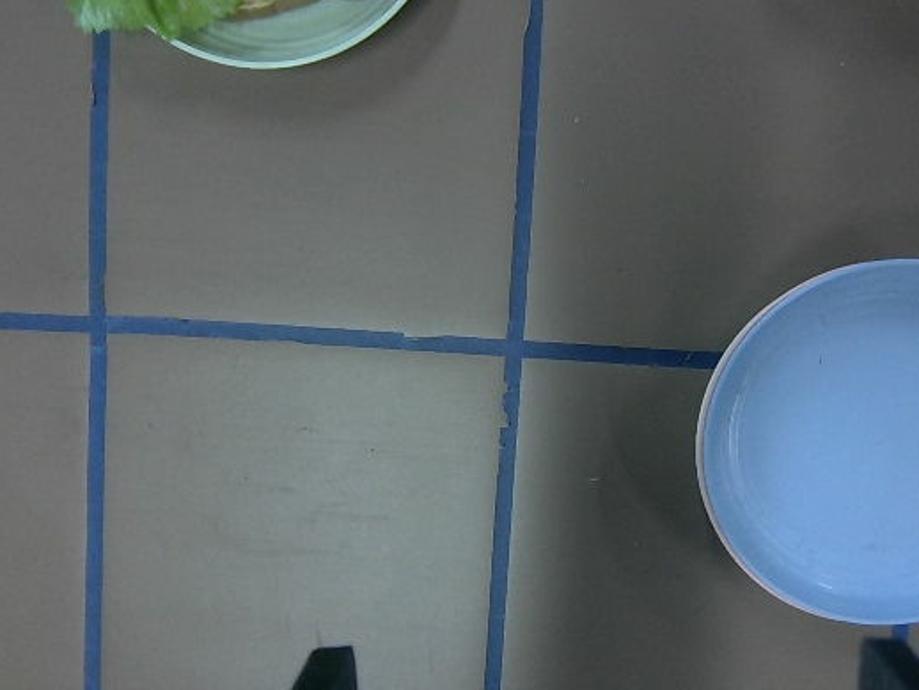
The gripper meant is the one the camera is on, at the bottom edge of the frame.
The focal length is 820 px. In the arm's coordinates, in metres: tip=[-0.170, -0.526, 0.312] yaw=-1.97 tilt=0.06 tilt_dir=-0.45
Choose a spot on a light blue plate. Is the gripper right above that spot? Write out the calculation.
Light blue plate: pixel (891, 439)
Going straight down, the gripper lands at: (562, 437)
Offset right in the image ≈ 0.191 m
Offset up in the image ≈ -0.003 m
Image right, in the arm's axes = (cos(yaw), sin(yaw)) = (cos(-1.97), sin(-1.97)) = (-0.389, -0.921)
Image up, in the arm's axes = (-sin(yaw), cos(yaw)) = (0.921, -0.389)
Move = offset right × image right + offset up × image up = 0.191 × (-0.389, -0.921) + (-0.003) × (0.921, -0.389) = (-0.077, -0.175) m
Target = tip + move = (-0.170, -0.526) + (-0.077, -0.175) = (-0.247, -0.701) m
Length of the move = √((-0.077)² + (-0.175)²) = 0.191 m
Lined up (within 0.02 m)? 0.191 ≥ 0.02, so no
